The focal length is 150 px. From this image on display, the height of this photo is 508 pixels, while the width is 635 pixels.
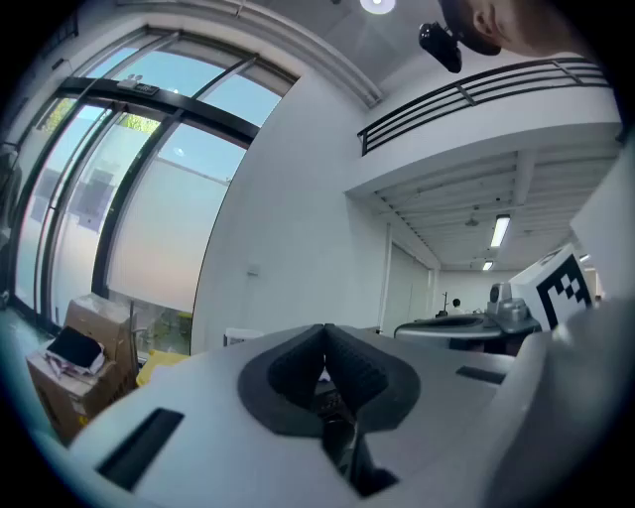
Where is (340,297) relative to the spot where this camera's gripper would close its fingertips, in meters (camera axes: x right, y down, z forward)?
(0.236, 0.452, 1.505)

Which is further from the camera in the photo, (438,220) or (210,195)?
(438,220)

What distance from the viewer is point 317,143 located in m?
1.525

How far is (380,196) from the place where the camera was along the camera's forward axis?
82.84 inches

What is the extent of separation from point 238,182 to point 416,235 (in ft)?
11.244

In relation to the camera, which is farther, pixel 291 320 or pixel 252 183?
pixel 291 320

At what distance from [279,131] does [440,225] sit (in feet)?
9.787

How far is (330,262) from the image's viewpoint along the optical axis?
1557 mm

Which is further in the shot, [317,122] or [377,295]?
[377,295]

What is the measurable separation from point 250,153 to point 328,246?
1.153m

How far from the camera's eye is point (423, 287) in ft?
12.748

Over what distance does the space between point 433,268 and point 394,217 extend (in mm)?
3259

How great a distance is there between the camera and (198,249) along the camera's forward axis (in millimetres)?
1066

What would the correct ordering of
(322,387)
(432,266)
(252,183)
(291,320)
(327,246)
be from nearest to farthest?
1. (322,387)
2. (252,183)
3. (291,320)
4. (327,246)
5. (432,266)

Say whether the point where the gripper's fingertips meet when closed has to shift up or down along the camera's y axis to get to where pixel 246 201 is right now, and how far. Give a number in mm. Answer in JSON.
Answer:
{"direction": "up", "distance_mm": 446}

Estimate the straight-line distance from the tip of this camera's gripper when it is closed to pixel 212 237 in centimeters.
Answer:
111.3

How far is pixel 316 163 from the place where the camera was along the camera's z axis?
4.921ft

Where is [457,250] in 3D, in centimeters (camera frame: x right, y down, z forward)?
(365.3, -3.6, 309.4)

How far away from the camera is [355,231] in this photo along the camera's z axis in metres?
1.844

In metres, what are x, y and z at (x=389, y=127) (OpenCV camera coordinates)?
(1.012, -1.791, 1.658)

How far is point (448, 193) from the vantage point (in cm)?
152.0

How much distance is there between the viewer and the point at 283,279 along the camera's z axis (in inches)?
48.60

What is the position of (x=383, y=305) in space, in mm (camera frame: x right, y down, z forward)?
(993, 821, 2124)

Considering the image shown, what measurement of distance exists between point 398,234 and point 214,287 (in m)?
2.759

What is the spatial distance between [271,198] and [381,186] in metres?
1.192

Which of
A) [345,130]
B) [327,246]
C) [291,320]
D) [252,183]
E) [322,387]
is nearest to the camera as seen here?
[322,387]

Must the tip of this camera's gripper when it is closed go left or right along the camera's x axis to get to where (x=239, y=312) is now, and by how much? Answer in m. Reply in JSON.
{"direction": "left", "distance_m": 0.605}
